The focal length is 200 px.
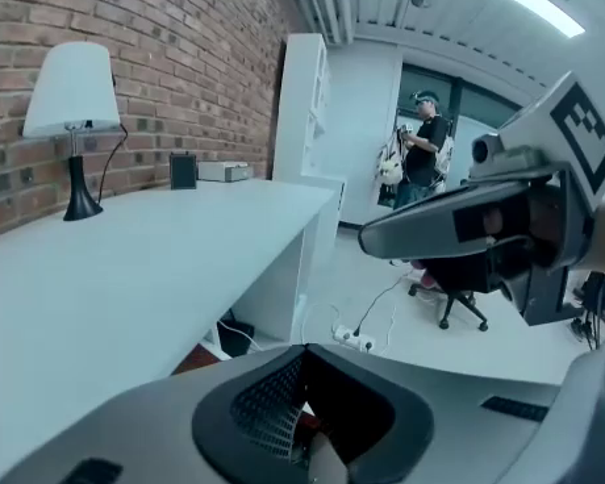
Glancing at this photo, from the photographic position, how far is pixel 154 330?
0.118 meters

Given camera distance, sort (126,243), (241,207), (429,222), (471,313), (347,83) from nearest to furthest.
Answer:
1. (429,222)
2. (126,243)
3. (241,207)
4. (471,313)
5. (347,83)

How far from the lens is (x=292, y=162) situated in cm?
153.9

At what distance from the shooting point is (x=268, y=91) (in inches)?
51.19

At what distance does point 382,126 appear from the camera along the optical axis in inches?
91.86

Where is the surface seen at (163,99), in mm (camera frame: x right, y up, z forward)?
(-508, 534, 556)

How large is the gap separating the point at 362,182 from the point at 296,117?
1539 millimetres

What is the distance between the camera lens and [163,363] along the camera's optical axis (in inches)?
3.80

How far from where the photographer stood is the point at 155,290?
158 mm

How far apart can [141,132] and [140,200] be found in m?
0.291

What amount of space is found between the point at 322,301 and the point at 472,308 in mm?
1125

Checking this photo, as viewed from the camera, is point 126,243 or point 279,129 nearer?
point 126,243

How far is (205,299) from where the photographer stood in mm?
160

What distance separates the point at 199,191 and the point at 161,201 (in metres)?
0.174

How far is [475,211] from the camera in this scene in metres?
0.090

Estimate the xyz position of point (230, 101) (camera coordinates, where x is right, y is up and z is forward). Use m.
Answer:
(-0.392, 0.779, 0.941)

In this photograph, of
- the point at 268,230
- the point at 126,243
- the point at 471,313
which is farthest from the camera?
the point at 471,313

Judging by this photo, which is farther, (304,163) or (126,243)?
(304,163)

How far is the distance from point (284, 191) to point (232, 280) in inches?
23.96

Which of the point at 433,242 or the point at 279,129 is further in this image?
the point at 279,129

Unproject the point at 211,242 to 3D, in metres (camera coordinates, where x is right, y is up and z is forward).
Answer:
(-0.129, 0.000, 0.266)

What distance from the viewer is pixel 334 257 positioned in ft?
6.734

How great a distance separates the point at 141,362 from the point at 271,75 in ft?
5.868
